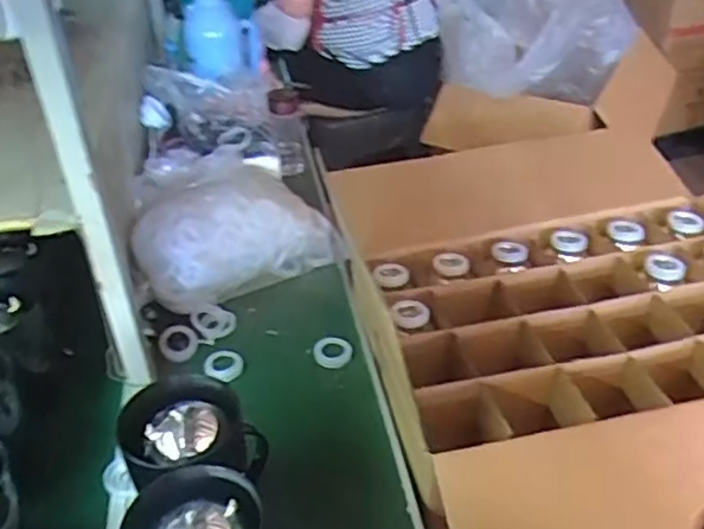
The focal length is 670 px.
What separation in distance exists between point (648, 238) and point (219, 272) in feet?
2.438

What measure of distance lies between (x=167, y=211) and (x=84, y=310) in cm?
19.0

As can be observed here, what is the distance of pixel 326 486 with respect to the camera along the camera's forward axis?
0.846 m

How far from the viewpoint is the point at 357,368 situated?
99.2cm

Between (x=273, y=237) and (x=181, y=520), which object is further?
(x=273, y=237)

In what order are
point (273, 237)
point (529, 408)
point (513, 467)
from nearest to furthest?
1. point (513, 467)
2. point (529, 408)
3. point (273, 237)

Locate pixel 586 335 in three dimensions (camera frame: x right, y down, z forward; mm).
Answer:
(348, 105, 1001)

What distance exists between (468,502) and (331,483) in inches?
7.00

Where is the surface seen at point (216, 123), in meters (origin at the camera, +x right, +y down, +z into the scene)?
(-0.222, -0.230, 1.101)

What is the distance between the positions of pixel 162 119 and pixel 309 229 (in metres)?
0.309

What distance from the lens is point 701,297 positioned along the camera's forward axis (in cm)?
101.9

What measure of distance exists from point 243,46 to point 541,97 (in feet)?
3.274

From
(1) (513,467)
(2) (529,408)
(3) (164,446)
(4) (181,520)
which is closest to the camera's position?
(4) (181,520)

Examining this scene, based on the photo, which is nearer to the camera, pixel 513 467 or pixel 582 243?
pixel 513 467

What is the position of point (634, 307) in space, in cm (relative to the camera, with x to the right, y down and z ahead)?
(42.2, 6.5, 100.4)

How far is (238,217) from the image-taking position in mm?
992

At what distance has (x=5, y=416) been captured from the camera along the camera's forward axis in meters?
0.732

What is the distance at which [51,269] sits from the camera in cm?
88.6

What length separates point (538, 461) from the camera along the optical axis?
0.778m

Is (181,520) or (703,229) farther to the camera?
(703,229)

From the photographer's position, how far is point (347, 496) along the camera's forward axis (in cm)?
83.6

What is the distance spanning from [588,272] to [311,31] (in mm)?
657

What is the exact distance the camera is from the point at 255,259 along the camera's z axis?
104.8 cm
